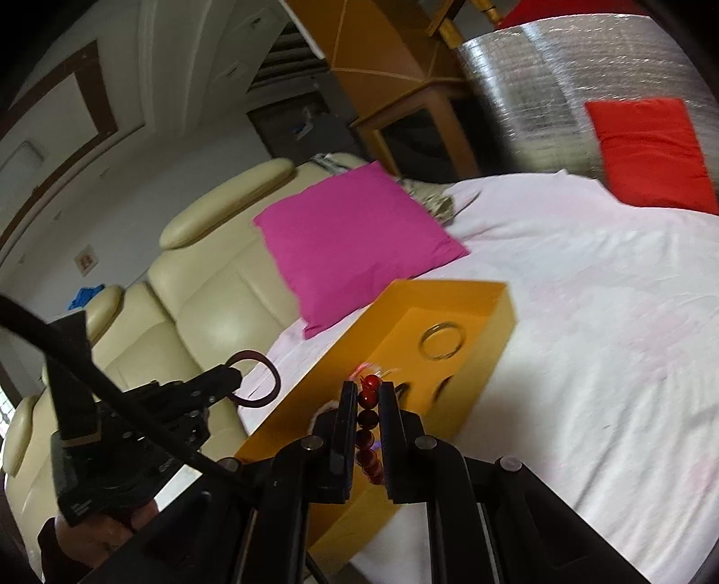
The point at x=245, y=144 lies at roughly 352.5 cm from the camera.
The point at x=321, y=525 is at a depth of 22.4 cm.
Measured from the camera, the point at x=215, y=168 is 335.7 cm away.
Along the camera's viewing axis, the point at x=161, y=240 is 68.7 cm out.
